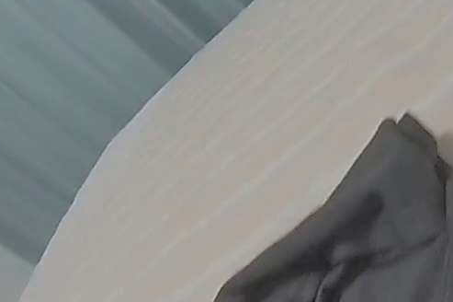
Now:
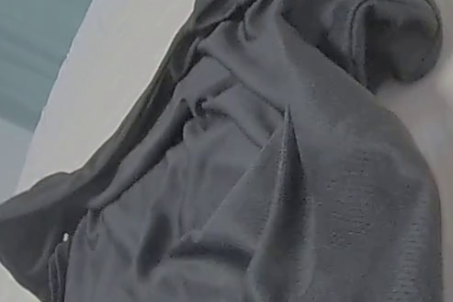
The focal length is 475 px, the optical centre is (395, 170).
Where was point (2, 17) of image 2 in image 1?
[12, 144]
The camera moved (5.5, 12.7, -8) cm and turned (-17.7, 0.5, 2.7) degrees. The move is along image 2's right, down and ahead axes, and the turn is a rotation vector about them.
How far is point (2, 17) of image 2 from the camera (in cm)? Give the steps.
Same point in image 1: (12, 144)
Lens distortion: too large to triangulate
Depth by eye ~ 164.5 cm
